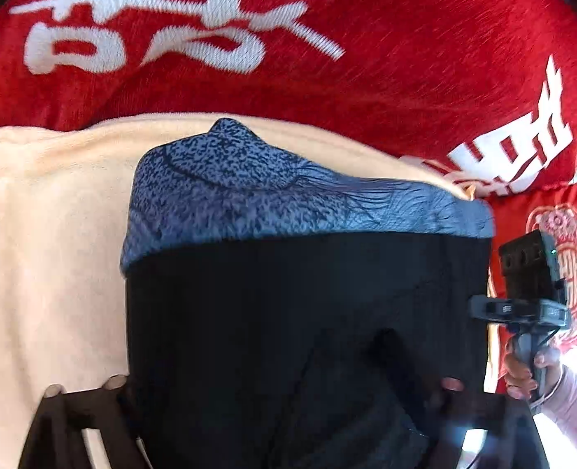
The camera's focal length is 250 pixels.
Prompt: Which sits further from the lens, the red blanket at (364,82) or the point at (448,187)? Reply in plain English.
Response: Depth comparison of the point at (448,187) and the red blanket at (364,82): the farther is the point at (448,187).

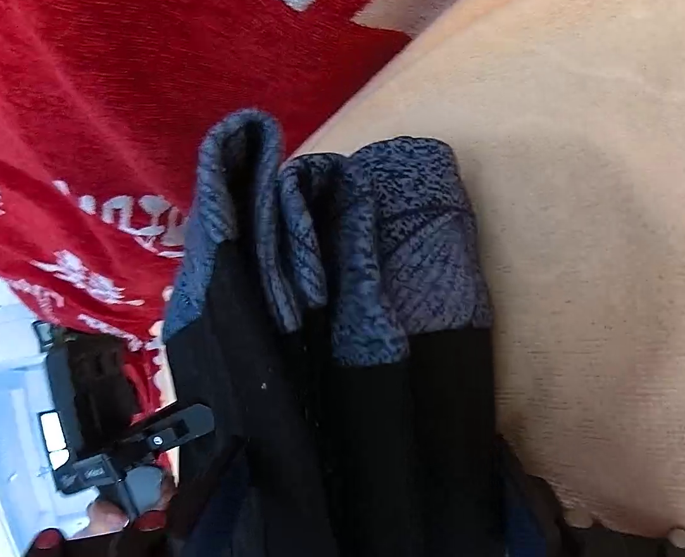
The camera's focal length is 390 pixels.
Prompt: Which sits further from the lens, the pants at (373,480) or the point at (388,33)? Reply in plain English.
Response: Depth comparison of the point at (388,33) and the pants at (373,480): the farther is the point at (388,33).

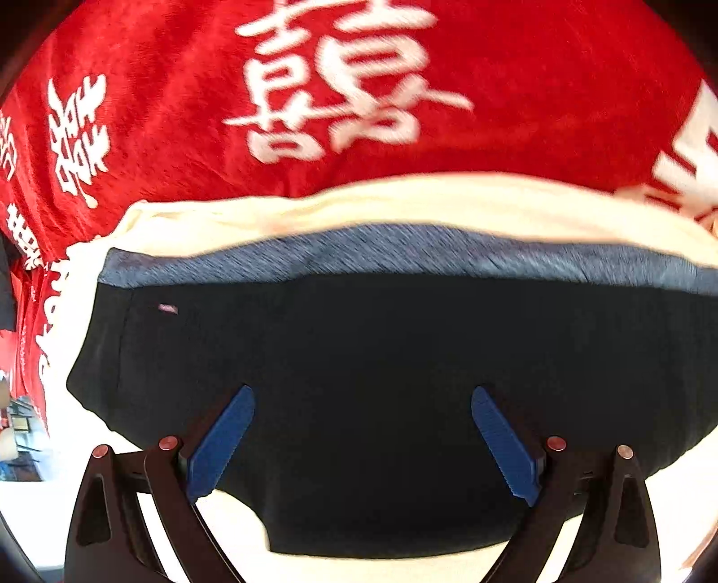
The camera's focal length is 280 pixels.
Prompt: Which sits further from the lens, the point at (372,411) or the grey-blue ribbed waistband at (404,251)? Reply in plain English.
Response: Depth comparison of the grey-blue ribbed waistband at (404,251) and the point at (372,411): the farther is the grey-blue ribbed waistband at (404,251).

